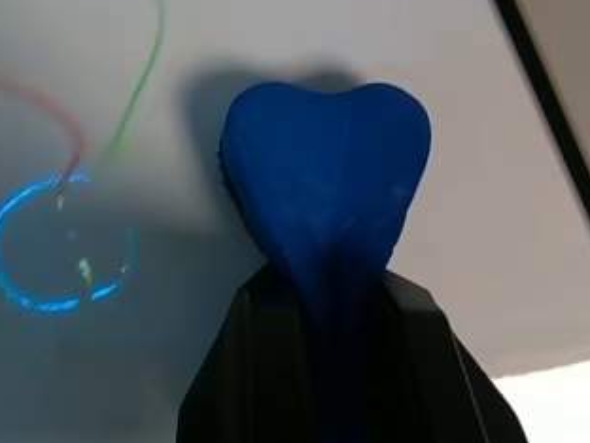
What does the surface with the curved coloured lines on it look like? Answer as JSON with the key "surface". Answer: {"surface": "a smooth, pale board, like a whiteboard"}
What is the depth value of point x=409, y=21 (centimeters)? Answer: ~17.5 centimeters
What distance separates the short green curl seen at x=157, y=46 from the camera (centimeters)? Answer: ~15.9 centimeters
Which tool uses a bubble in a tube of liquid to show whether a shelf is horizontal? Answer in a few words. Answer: A spirit level
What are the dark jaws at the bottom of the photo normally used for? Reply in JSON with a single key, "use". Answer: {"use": "gripping and holding objects"}
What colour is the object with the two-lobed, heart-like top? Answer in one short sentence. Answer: The object is blue.
